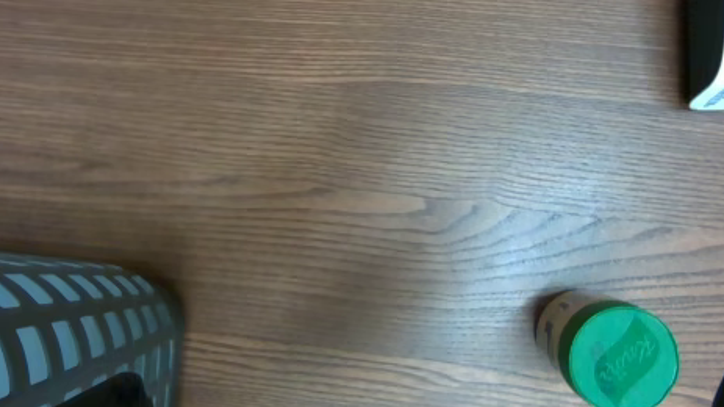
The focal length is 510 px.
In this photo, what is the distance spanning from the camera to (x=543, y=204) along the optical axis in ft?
1.236

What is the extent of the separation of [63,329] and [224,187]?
0.188 m

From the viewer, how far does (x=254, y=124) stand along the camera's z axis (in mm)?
405

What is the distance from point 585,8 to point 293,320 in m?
0.327

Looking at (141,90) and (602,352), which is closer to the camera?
(602,352)

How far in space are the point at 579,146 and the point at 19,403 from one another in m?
0.364

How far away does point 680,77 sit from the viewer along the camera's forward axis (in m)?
0.371

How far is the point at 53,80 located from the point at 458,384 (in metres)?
0.398

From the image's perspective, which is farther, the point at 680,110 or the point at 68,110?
the point at 68,110

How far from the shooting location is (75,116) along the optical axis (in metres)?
0.421

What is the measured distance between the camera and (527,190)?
1.242 feet

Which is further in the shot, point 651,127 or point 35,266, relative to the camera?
point 651,127

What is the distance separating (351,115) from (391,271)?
0.124m

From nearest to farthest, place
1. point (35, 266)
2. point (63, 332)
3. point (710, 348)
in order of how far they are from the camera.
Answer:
1. point (63, 332)
2. point (35, 266)
3. point (710, 348)

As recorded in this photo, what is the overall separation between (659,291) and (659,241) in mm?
38

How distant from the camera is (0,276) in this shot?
22.5 centimetres

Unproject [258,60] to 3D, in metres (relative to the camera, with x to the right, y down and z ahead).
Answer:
(-0.080, -0.111, 0.408)

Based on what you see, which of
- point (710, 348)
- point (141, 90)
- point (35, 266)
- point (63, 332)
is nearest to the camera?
point (63, 332)

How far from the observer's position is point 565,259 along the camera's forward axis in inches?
14.66

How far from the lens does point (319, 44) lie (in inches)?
15.87

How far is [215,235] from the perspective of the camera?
403mm

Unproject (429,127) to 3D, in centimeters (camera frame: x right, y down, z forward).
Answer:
(5.2, -5.8, 39.0)

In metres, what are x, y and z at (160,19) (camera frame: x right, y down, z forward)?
(-0.158, -0.145, 0.418)
